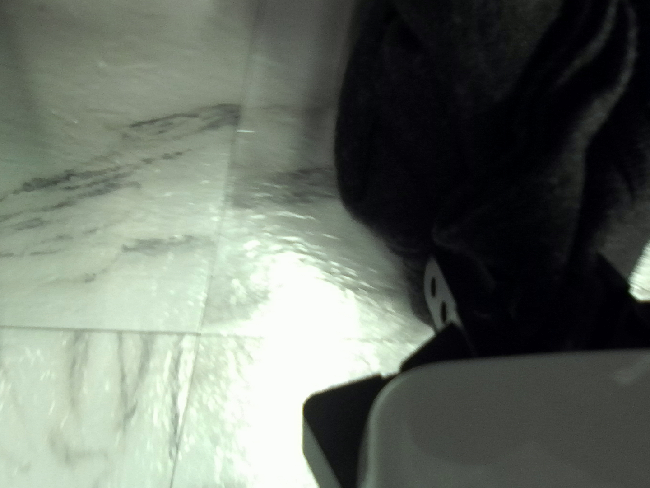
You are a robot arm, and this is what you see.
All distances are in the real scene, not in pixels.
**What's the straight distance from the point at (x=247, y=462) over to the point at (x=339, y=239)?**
117 millimeters.

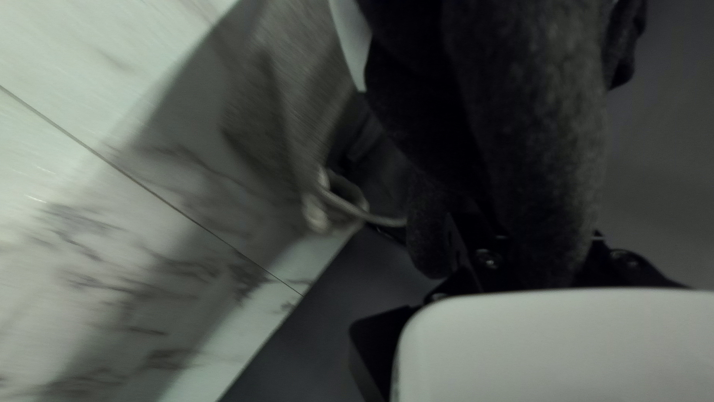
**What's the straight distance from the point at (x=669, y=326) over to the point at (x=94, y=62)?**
305 millimeters.

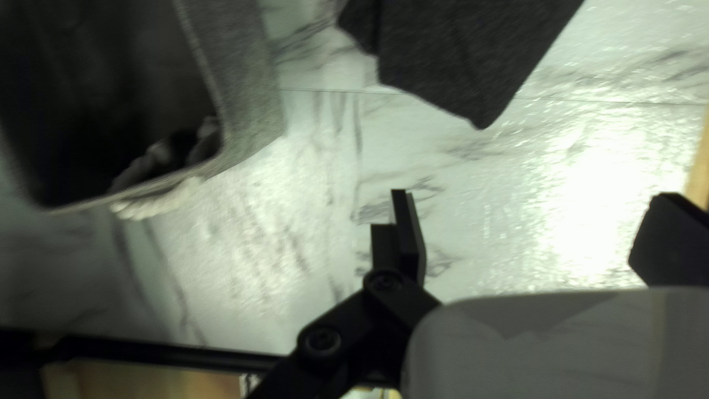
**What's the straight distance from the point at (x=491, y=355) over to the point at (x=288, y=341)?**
448 millimeters.

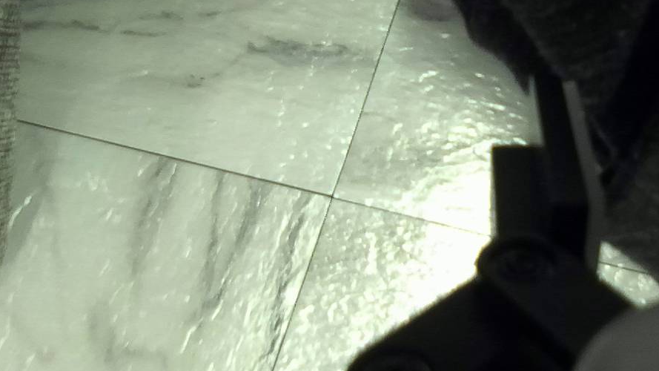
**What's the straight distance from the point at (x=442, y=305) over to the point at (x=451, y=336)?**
6 millimeters.

